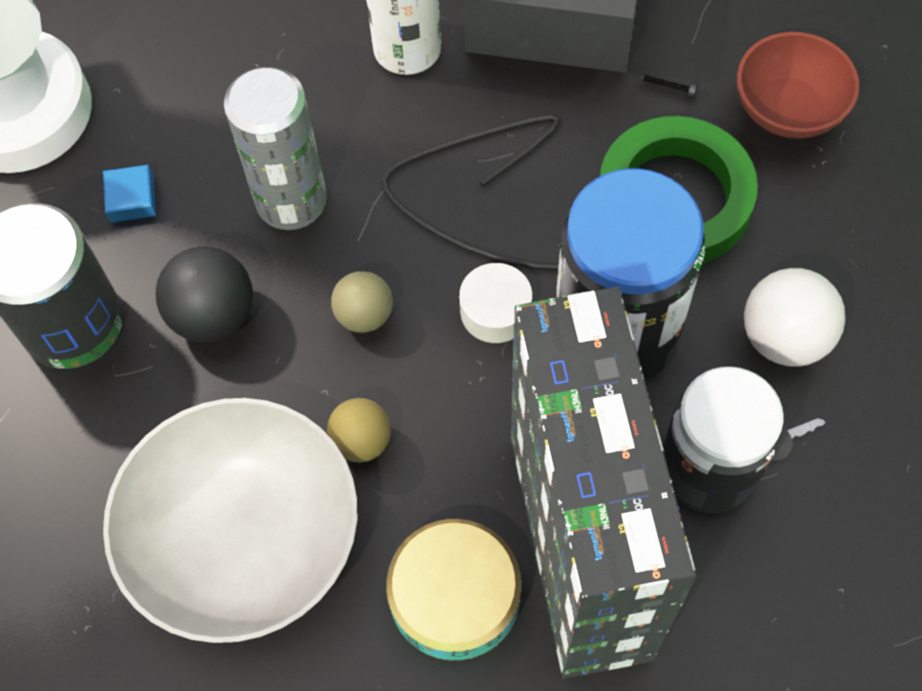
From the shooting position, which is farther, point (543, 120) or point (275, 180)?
point (543, 120)

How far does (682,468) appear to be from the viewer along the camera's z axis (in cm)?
85.2

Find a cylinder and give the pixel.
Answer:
(492, 300)

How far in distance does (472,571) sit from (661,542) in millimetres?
201

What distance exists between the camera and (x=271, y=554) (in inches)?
35.10

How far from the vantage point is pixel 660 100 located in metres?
1.038

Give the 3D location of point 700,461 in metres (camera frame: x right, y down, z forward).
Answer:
(0.146, 0.071, 0.826)

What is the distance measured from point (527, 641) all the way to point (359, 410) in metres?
0.185

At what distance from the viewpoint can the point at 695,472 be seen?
84.0 cm

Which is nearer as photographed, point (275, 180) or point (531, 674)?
point (531, 674)

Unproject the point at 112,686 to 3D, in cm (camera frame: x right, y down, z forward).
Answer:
(-22.2, 21.8, 86.2)

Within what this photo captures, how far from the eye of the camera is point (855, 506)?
90.0cm

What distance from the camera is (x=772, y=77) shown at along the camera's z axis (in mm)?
1038

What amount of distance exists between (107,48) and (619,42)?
403 mm

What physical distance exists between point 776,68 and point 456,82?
0.808 feet

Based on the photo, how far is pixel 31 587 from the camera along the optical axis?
0.890 metres

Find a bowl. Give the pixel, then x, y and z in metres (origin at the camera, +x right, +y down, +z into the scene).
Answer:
(230, 520), at (-0.154, 0.117, 0.902)

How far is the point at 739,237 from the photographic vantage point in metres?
0.984

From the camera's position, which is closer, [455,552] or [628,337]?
[628,337]
